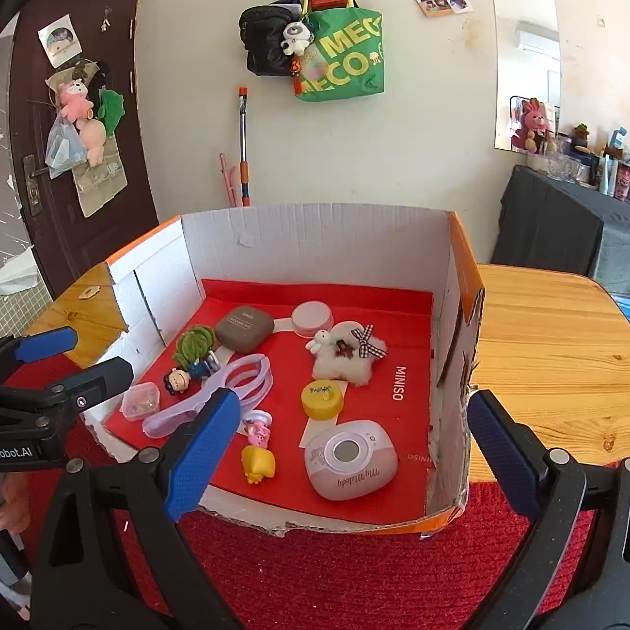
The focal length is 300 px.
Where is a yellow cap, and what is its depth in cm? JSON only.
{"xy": [323, 399], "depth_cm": 20.1}
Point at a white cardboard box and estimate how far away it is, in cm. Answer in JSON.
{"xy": [306, 238], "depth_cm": 27.3}
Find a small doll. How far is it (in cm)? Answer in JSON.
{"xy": [180, 378], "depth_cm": 20.8}
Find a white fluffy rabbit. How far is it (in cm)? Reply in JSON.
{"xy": [347, 352], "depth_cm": 23.8}
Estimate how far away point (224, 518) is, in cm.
10.0
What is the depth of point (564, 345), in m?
0.252
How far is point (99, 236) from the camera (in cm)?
102.9
